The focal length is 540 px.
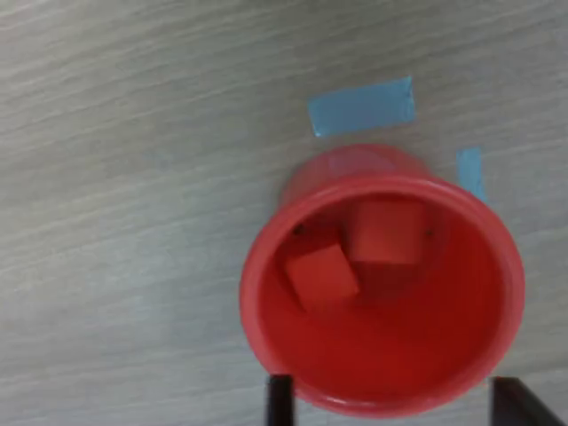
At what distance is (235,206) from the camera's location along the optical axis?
0.831 feet

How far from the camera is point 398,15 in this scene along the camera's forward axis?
21.8cm

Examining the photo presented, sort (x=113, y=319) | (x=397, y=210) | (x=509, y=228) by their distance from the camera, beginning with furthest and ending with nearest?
(x=113, y=319), (x=509, y=228), (x=397, y=210)

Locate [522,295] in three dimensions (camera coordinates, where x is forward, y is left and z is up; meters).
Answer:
(0.179, -0.078, -0.026)

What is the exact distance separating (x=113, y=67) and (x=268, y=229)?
0.112 meters

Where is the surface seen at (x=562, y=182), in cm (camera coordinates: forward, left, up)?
(24.1, -12.3, 1.4)

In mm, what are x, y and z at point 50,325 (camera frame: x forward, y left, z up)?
(284, 121, -57)

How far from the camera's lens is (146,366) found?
0.954ft

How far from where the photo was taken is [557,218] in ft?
0.813

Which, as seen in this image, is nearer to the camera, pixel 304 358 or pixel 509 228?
pixel 304 358

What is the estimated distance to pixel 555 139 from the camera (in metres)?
0.234

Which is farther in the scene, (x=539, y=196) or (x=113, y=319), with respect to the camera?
(x=113, y=319)

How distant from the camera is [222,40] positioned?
22.5 centimetres

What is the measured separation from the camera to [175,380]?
0.963 ft

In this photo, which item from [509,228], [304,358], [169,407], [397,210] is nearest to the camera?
[304,358]

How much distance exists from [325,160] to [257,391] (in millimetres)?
141

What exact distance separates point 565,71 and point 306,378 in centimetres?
16.1

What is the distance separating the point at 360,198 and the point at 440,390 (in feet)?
0.272

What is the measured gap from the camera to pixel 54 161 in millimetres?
249

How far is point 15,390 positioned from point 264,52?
0.750 ft

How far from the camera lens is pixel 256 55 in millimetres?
227

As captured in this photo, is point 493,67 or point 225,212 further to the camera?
point 225,212

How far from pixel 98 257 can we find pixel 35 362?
0.077 metres
